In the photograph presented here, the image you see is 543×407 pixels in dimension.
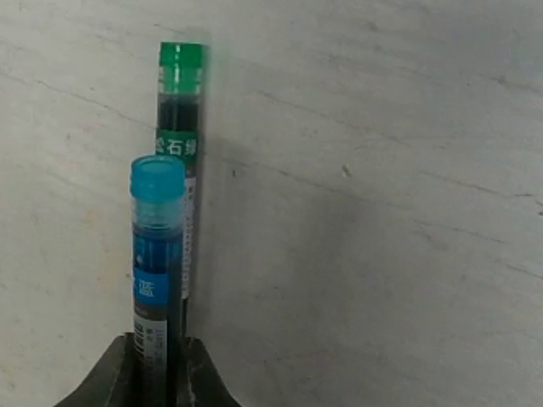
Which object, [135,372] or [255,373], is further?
[255,373]

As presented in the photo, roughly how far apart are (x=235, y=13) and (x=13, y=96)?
0.062m

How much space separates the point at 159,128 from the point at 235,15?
29 mm

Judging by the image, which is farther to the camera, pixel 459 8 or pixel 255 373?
pixel 255 373

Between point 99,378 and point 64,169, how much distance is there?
6.9 cm

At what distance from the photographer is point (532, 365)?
0.453 ft

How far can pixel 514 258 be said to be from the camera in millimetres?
135

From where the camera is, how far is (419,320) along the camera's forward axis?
0.143m

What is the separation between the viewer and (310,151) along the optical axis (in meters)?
0.142

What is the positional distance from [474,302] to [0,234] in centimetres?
12.3

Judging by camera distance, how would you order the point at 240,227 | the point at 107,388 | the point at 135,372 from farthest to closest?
the point at 240,227 → the point at 135,372 → the point at 107,388

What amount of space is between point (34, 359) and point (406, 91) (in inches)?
4.88

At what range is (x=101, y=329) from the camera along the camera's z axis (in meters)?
0.167

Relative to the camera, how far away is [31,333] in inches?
6.86

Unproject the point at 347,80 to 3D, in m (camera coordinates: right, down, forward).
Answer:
(0.015, -0.025, 0.137)

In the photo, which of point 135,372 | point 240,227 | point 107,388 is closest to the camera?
point 107,388

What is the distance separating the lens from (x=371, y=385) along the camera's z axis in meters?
0.149

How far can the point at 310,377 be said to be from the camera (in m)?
0.153

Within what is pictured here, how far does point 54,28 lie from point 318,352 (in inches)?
3.95

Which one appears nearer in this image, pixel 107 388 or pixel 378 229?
pixel 107 388

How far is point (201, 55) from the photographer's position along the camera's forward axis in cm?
14.1

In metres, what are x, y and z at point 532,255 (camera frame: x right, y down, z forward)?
(0.052, 0.011, 0.134)

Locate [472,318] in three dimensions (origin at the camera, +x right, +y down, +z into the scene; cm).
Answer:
(4.2, 2.5, 13.9)
